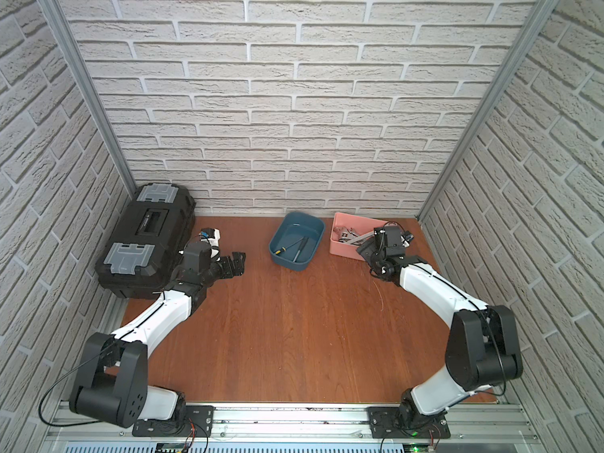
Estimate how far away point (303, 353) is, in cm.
87.4
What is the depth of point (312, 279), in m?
1.037
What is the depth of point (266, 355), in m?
0.867
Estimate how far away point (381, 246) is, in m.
0.727
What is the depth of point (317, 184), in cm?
115.5
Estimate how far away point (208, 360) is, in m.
0.858
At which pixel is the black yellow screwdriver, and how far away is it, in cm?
(281, 249), 110.5 cm
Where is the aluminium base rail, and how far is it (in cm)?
(273, 426), 76.5 cm
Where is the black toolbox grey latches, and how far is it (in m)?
(140, 258), 0.866 m
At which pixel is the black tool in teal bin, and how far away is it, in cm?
(301, 240), 114.3 cm
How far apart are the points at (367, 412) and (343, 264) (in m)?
0.483
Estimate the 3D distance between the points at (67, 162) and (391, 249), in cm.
88.1
